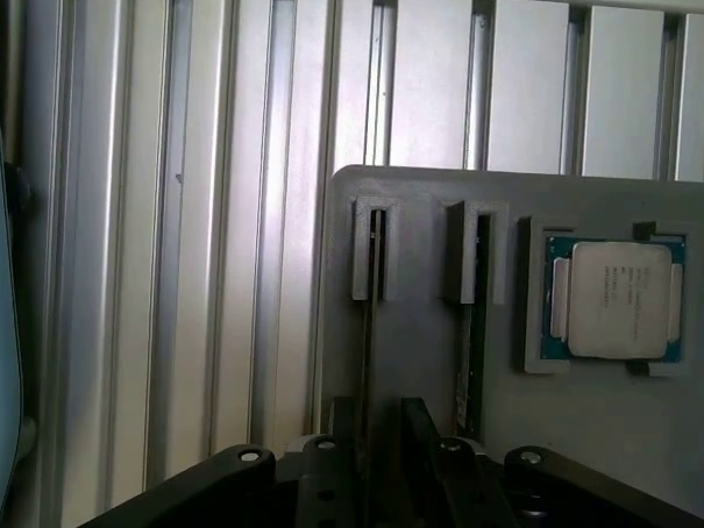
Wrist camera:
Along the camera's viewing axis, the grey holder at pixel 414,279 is 175 millimeters out.
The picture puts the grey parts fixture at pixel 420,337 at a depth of 175 millimeters.
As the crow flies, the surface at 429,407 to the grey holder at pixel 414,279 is 49 millimeters.
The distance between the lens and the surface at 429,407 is 175 millimeters.
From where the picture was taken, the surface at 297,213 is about 182 millimeters away.
